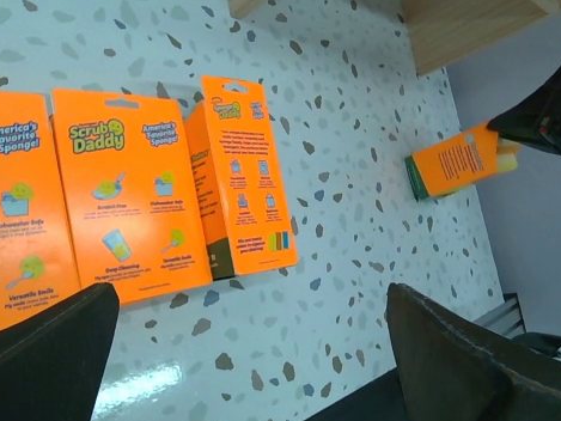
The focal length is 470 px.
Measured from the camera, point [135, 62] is 40.7 centimeters away.
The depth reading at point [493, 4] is 67.4 centimeters.
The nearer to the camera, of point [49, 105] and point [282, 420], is point [49, 105].
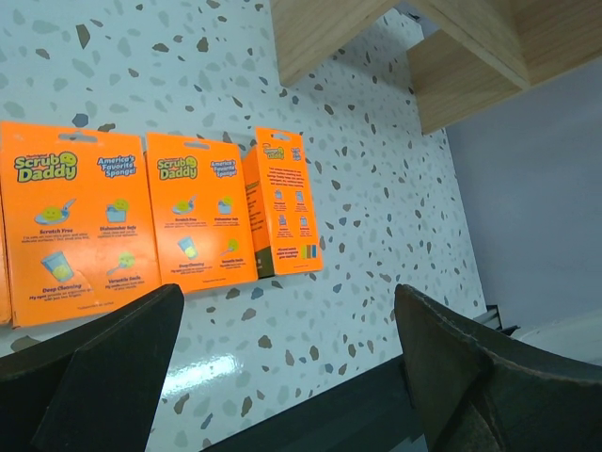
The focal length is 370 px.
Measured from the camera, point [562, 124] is 72.6 centimeters away.
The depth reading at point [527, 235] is 78.4 centimeters.
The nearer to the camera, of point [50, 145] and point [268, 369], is point [50, 145].
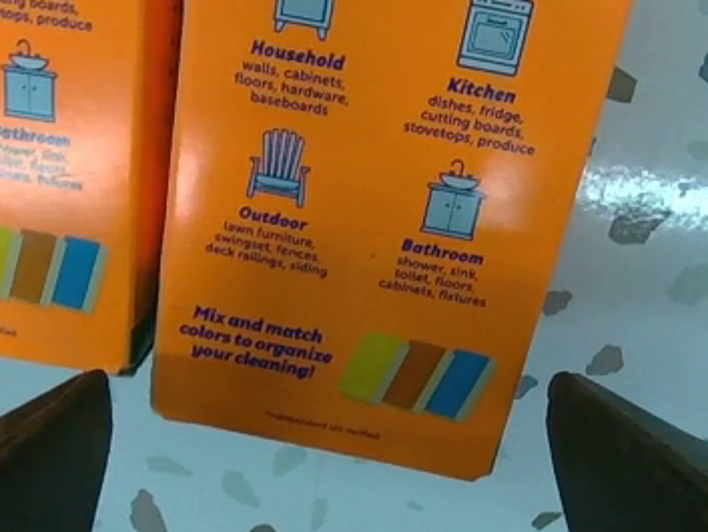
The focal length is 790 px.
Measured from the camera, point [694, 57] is 18.9 centimeters away.
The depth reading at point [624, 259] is 20.9 centimeters.
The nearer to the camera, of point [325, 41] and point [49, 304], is point [325, 41].
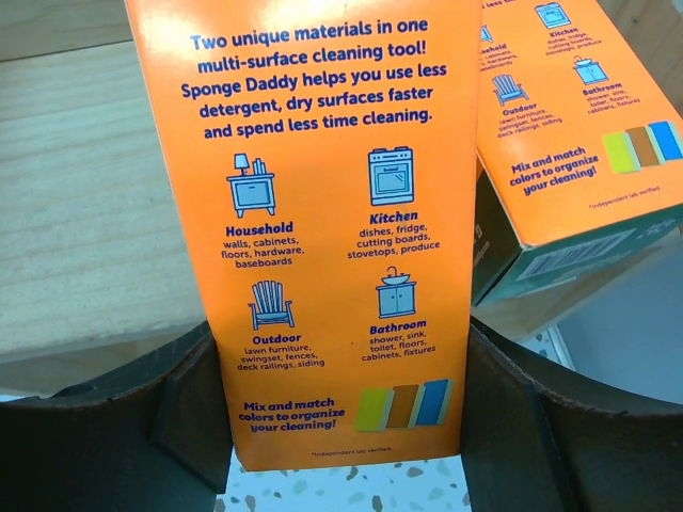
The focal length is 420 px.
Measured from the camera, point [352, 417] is 11.4 centimeters away.
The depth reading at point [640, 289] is 45.2 centimeters.
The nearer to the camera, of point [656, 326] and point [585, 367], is point [656, 326].
